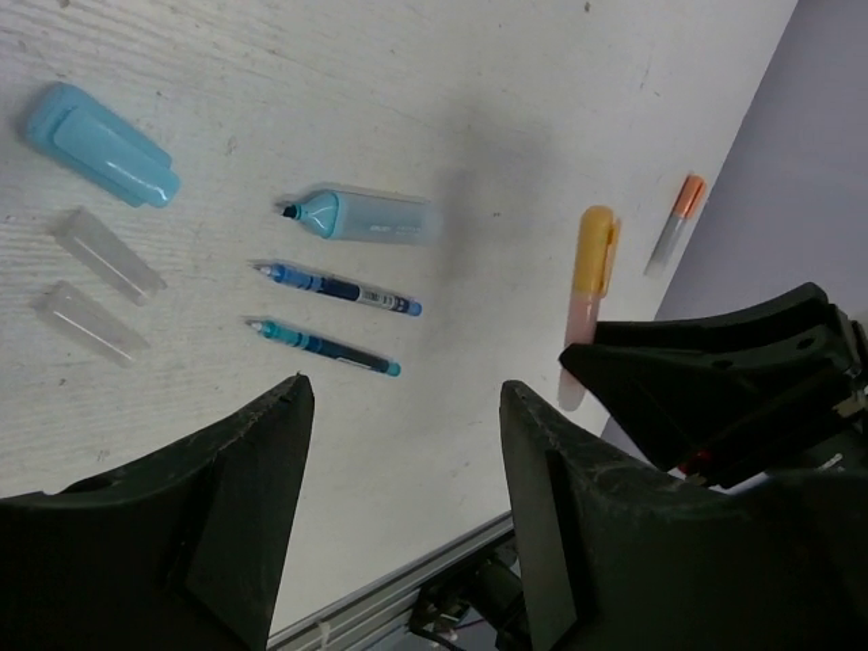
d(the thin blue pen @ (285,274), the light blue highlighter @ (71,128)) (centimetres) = 10.8
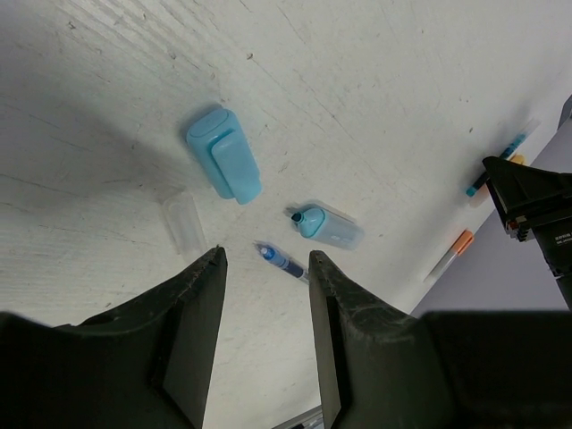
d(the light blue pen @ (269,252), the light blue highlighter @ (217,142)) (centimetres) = 10.7
